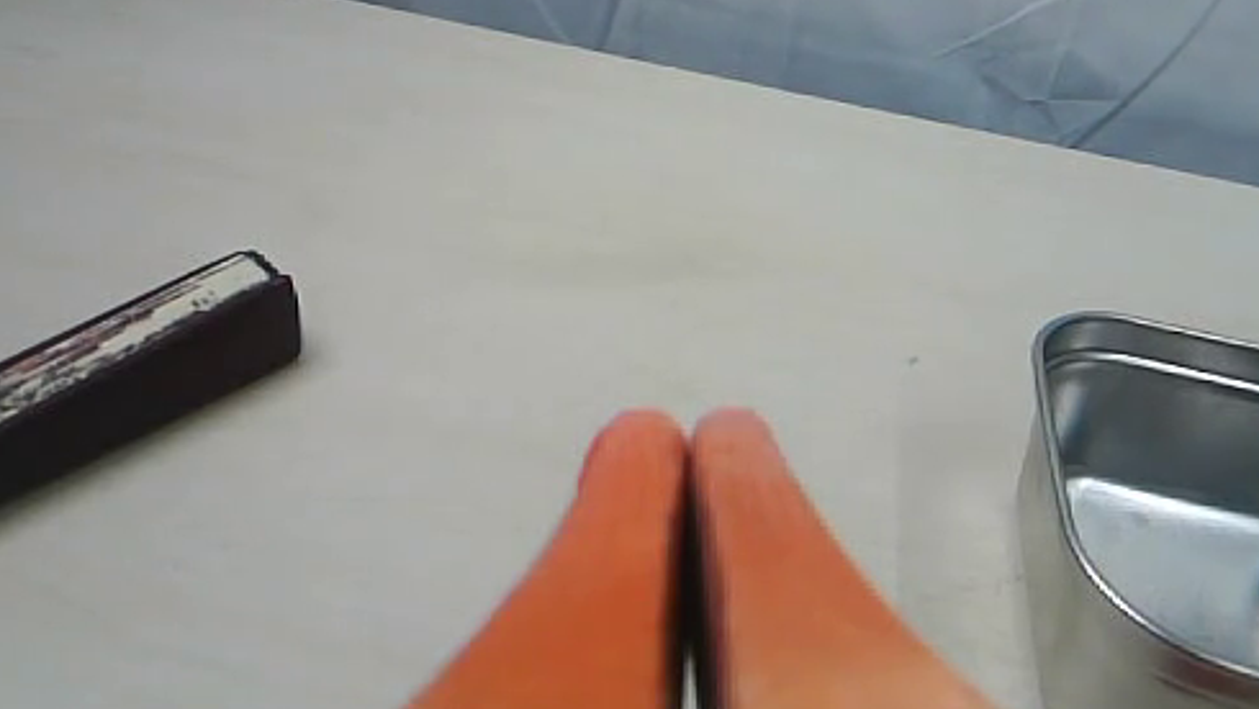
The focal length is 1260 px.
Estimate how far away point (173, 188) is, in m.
0.523
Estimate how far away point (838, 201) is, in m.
0.608
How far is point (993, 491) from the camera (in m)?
0.439
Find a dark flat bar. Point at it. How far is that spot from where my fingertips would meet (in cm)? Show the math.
Where the fingertips would meet: pixel (690, 511), depth ~ 12.0 cm
Dark flat bar: pixel (60, 399), depth ~ 36.7 cm
Forward = object depth - fingertip depth = 36.7 - 12.0 = 24.7 cm
Right of the fingertips ~ -17.8 cm
Down from the fingertips ~ 3.3 cm
Distance = sqrt(forward**2 + right**2 + down**2) = sqrt(24.7**2 + (-17.8)**2 + 3.3**2) = 30.6 cm
